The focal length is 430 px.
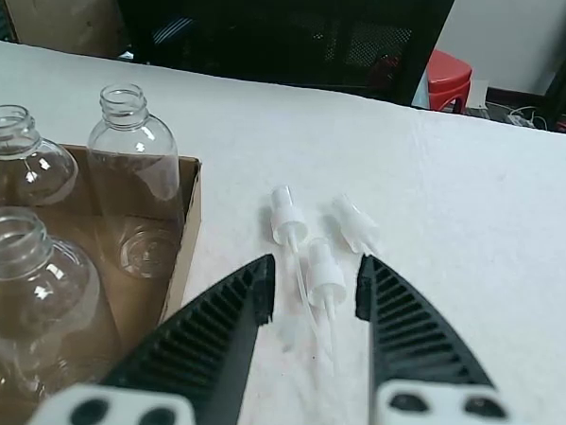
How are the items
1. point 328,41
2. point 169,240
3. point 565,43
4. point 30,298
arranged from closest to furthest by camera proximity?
point 30,298, point 169,240, point 328,41, point 565,43

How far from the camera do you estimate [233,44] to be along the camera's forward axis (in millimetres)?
659

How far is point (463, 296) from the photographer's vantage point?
296mm

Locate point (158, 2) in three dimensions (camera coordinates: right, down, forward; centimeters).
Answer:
(-18.5, -31.2, 63.5)

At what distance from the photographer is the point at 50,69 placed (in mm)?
464

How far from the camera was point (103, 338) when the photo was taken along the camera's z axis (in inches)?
8.86

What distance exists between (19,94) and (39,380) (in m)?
0.318

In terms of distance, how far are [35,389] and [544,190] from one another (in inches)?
16.83

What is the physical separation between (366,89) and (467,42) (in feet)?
4.466

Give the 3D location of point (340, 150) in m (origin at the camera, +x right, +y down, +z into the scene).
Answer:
(0.056, -0.061, 0.416)

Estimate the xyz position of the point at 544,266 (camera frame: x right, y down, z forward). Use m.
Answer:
(0.199, 0.041, 0.328)

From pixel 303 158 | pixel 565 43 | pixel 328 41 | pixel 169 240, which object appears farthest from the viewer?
pixel 565 43

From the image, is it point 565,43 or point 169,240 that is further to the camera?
point 565,43

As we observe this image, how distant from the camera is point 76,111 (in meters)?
0.409

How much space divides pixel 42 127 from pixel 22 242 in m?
0.247

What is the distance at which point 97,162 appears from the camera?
220 mm

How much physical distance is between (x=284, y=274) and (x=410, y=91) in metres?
0.451

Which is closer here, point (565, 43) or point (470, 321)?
point (470, 321)

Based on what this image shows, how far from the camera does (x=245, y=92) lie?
1.569ft

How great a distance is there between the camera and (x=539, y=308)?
0.297 m

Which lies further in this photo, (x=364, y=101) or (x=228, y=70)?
(x=228, y=70)

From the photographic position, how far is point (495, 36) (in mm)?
1724

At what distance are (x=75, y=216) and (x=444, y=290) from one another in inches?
10.55
